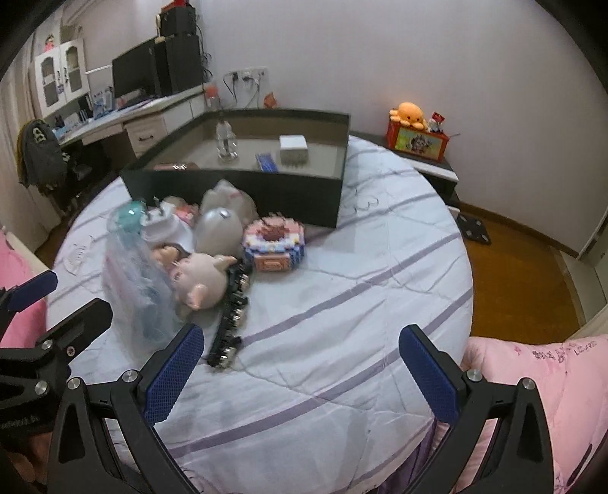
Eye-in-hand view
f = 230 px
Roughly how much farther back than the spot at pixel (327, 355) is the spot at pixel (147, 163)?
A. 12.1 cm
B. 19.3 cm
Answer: A.
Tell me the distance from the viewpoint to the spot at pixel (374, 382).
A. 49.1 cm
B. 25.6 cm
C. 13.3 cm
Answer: C.
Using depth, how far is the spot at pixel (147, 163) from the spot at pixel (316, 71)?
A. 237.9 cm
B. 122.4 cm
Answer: B.
